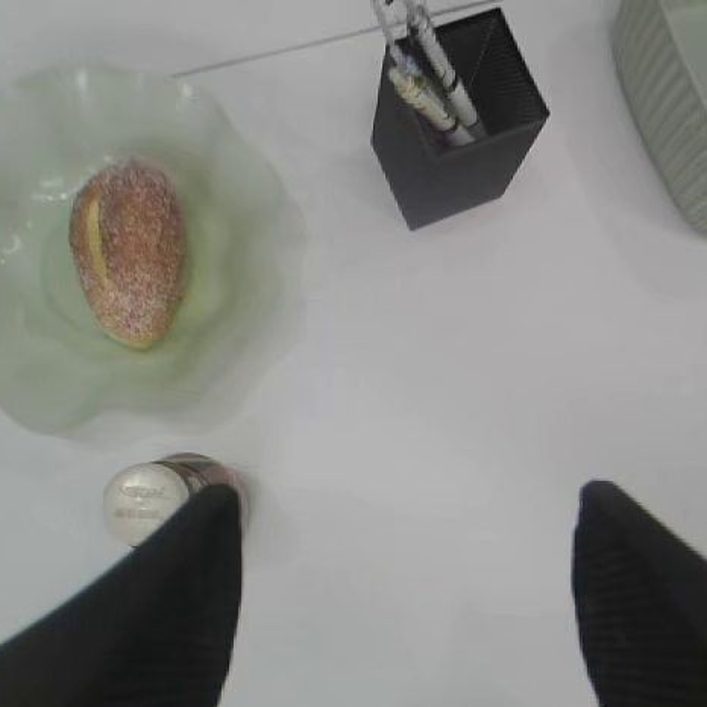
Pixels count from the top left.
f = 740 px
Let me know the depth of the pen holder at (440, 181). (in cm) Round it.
~44 cm
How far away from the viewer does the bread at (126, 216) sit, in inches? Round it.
~17 in
